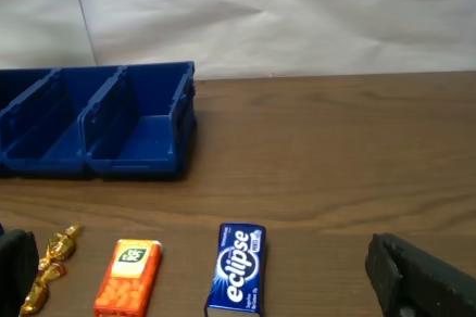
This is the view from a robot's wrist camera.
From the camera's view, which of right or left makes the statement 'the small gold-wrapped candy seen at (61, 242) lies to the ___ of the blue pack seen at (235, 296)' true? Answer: left
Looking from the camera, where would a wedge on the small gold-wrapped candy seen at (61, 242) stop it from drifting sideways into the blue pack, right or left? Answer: right
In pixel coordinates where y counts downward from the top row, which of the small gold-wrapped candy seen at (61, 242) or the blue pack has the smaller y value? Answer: the small gold-wrapped candy
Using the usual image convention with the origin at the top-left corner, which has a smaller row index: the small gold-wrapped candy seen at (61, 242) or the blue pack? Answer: the small gold-wrapped candy
